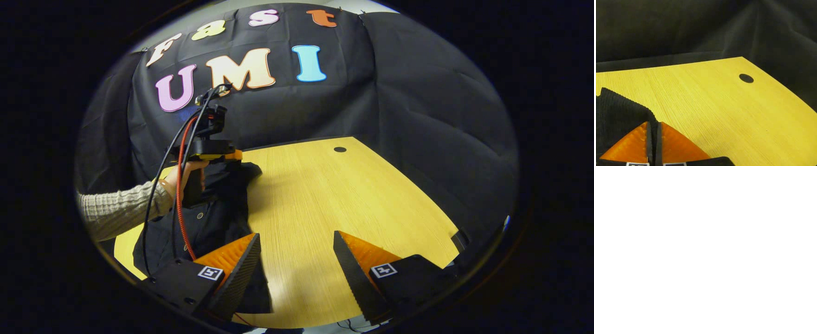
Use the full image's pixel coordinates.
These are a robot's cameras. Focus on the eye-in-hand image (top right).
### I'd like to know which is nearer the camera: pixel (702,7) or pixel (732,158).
pixel (732,158)

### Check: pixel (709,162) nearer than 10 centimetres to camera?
yes

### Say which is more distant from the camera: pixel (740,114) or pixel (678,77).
pixel (678,77)

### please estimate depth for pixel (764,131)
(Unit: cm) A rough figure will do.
~29 centimetres

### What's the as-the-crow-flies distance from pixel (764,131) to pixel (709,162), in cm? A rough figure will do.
~26 centimetres

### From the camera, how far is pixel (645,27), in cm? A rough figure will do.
~37 centimetres

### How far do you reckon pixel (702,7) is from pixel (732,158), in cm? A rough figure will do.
~49 centimetres

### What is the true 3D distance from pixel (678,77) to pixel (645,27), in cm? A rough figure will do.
~20 centimetres

